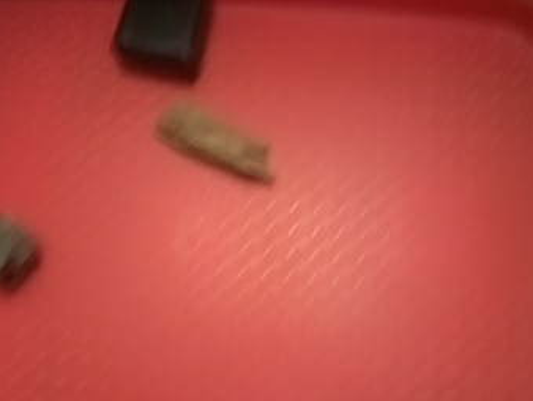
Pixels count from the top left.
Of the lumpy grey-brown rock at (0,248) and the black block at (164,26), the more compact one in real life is the lumpy grey-brown rock.
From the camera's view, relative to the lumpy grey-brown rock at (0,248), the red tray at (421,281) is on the right.
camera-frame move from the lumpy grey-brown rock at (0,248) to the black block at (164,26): 7.7 cm right, 11.6 cm up and 1.7 cm forward
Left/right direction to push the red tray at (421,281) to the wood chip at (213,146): left.
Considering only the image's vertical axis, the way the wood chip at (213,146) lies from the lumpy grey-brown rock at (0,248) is up.
